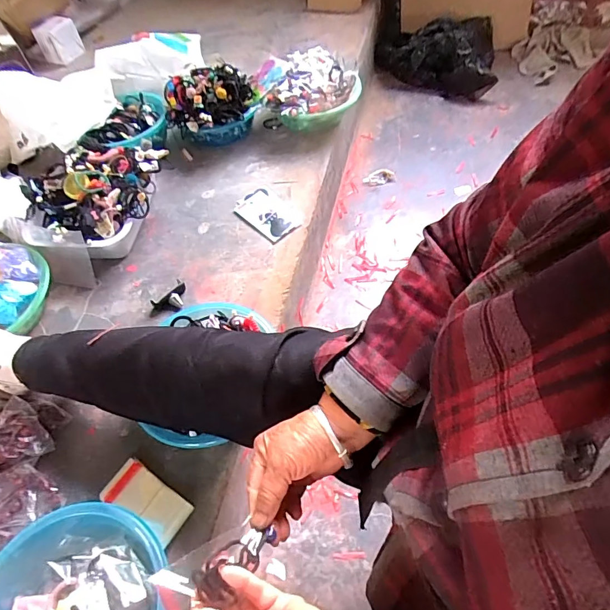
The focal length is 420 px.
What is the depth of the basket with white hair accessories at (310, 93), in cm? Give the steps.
Endpoints: (263, 103), (359, 76)
Physical size ~ 24.3 cm
Size in pixels = sqrt((359 - 263)**2 + (103 - 76)**2) = 100 px
Depth = focal length * physical size / size in pixels = 420 * 24.3 / 100 = 102.1 cm
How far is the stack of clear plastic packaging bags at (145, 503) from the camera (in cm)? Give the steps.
Endpoints: (113, 476), (181, 527)
Physical size ~ 11.8 cm
Size in pixels = sqrt((181 - 113)**2 + (527 - 476)**2) = 85 px
Depth = focal length * physical size / size in pixels = 420 * 11.8 / 85 = 58.3 cm
